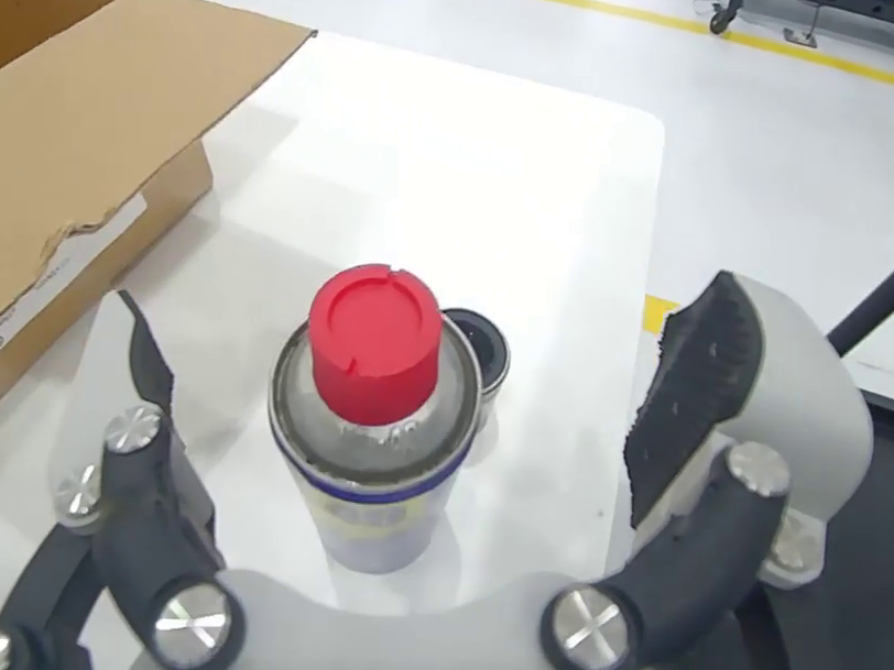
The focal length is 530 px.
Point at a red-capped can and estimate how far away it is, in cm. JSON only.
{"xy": [373, 410], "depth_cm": 12.9}
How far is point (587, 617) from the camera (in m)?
0.055
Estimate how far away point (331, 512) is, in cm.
16.5
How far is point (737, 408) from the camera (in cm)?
7.8
